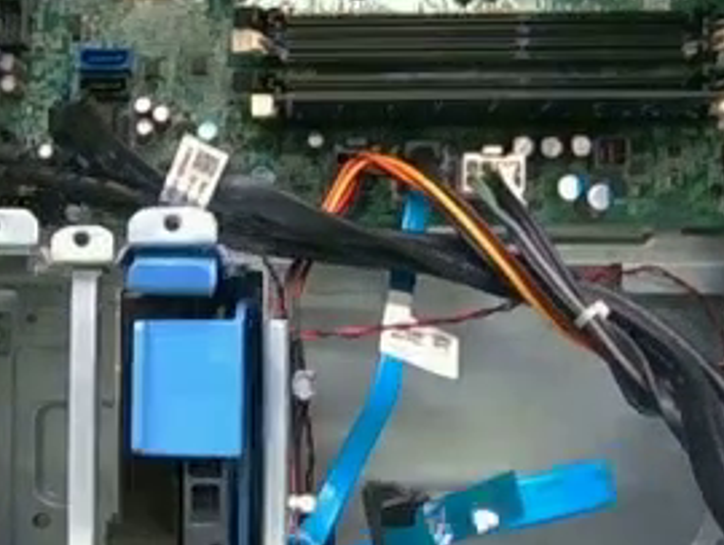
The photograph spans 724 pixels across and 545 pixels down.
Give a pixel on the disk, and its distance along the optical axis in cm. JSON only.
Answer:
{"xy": [186, 387], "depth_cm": 20.4}

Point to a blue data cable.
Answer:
[478,503]

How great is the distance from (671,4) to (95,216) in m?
0.20

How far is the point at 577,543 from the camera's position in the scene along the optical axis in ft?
1.20

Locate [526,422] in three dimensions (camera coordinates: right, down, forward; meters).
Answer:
(0.054, 0.050, 0.368)

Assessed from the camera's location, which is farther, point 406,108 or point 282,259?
point 406,108

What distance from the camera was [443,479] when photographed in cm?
36.5

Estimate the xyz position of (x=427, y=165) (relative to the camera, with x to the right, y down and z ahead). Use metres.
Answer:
(0.018, -0.031, 0.317)

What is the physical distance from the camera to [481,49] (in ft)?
1.14

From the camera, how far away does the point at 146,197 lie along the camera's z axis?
28.6cm

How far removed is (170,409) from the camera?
0.20 m

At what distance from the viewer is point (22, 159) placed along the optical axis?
12.11 inches

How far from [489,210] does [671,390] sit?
0.07m

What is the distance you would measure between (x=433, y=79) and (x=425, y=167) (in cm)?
4.3

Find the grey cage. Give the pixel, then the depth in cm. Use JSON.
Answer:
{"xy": [81, 441], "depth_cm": 20.5}

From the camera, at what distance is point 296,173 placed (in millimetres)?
348

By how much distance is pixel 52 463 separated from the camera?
0.35m

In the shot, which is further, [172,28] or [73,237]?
[172,28]

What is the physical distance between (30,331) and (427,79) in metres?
0.16

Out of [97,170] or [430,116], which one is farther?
[430,116]
